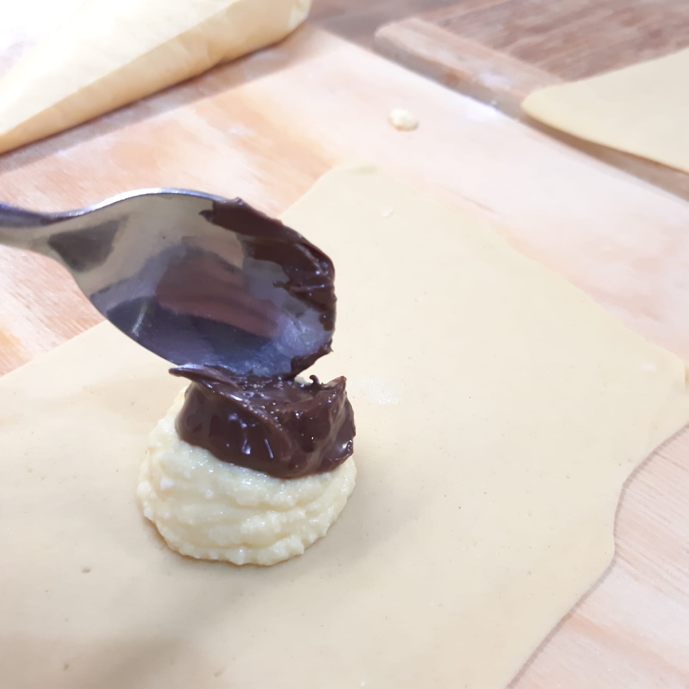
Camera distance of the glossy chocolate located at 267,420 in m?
0.204 m.
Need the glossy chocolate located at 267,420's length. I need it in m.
0.035 m.
